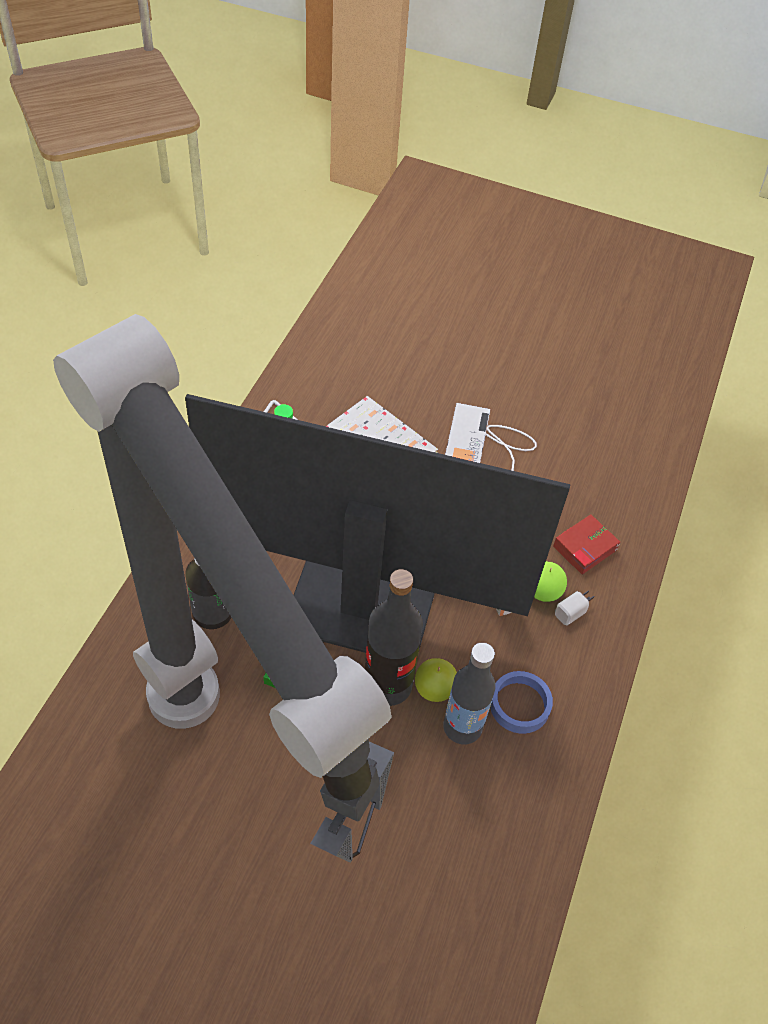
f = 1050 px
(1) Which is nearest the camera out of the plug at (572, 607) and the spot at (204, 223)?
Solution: The plug at (572, 607).
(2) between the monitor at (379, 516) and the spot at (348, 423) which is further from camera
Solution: The spot at (348, 423).
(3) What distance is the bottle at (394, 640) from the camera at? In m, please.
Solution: 1.45 metres.
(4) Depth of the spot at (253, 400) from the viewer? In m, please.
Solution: 1.96 metres.
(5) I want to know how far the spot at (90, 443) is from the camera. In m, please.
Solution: 2.79 metres.
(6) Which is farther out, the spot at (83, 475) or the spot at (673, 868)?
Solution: The spot at (83, 475).
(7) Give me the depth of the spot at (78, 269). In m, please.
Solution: 3.09 metres.
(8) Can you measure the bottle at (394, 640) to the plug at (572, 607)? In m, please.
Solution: 0.37 metres.
